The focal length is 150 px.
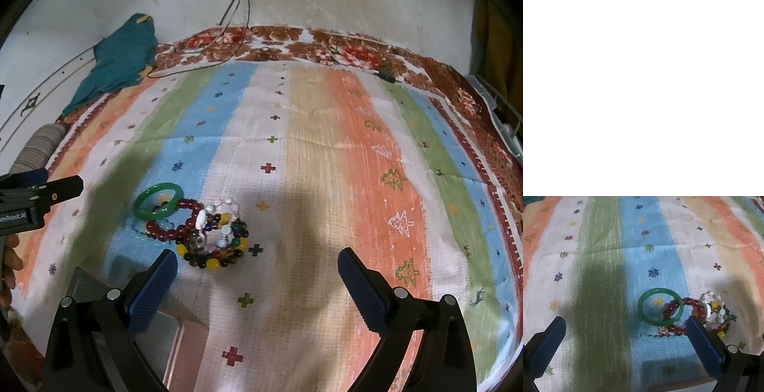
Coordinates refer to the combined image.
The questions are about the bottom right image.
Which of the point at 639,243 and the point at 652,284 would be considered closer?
the point at 652,284

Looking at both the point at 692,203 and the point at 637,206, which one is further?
the point at 692,203

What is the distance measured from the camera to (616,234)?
317 mm

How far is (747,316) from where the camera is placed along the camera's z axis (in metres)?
0.245

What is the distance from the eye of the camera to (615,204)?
1.223 feet

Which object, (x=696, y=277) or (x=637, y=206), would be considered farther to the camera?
(x=637, y=206)

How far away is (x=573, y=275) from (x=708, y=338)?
255 mm

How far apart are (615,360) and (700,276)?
21.6 centimetres

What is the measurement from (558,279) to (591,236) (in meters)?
0.130

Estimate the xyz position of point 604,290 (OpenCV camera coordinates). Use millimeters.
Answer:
(-68, -5, 253)

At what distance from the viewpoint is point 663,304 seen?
0.252m

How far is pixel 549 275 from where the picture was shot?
9.97 inches

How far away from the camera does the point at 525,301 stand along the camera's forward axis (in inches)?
8.78

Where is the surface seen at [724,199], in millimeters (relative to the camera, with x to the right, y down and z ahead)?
(351, -369, 450)

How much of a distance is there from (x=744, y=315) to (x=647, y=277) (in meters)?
0.217

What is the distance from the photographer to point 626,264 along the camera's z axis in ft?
0.922

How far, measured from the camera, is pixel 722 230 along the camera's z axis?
0.350m
